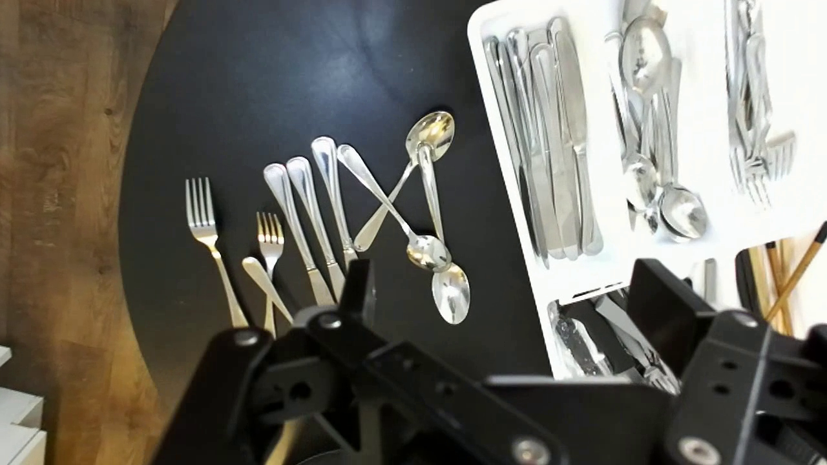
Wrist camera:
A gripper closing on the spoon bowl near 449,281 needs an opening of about 4.0 cm.
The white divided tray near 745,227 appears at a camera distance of 46.7 cm.
